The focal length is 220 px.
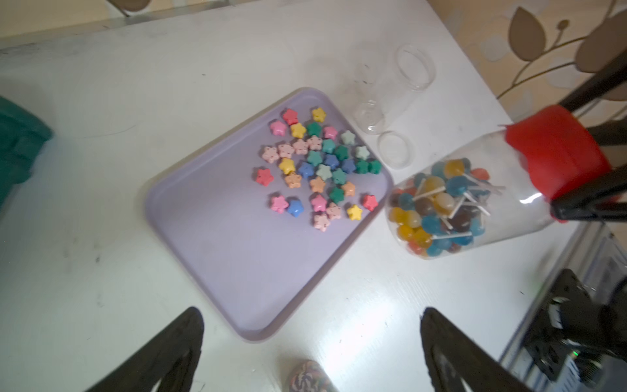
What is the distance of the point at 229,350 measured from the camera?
25.0cm

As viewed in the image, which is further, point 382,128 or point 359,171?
point 382,128

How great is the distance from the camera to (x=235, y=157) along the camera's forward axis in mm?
308

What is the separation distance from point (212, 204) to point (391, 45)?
46.9 centimetres

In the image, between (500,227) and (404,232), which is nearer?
(500,227)

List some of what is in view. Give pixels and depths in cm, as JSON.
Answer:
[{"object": "jar", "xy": [502, 210], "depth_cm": 16.5}, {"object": "tray", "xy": [210, 244], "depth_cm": 27.1}]

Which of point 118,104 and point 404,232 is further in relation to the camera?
point 118,104

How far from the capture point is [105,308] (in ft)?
0.753

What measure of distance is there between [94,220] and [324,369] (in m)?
0.316

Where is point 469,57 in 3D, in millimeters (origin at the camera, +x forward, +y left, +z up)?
(581, -415, 342)

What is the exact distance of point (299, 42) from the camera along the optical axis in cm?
39.9

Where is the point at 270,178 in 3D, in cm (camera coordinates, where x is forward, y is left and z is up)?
(30.7, 6.0, 2.2)

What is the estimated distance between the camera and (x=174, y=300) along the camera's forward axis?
0.248 metres

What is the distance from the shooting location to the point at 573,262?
45.0 centimetres

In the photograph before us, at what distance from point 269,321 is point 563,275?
1.829 feet

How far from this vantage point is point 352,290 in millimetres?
308

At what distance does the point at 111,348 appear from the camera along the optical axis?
223 millimetres

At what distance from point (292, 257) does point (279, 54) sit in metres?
0.320
